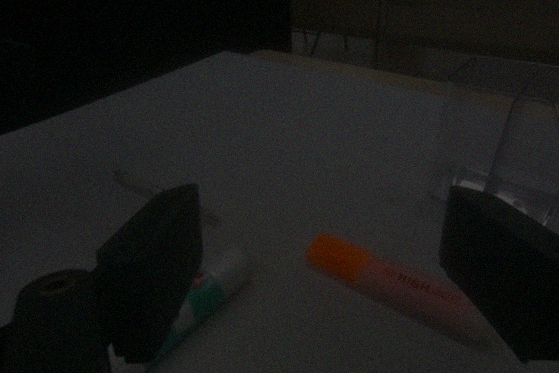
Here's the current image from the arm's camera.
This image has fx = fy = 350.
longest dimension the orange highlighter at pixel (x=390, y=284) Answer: around 114 mm
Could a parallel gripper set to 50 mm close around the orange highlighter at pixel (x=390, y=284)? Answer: yes
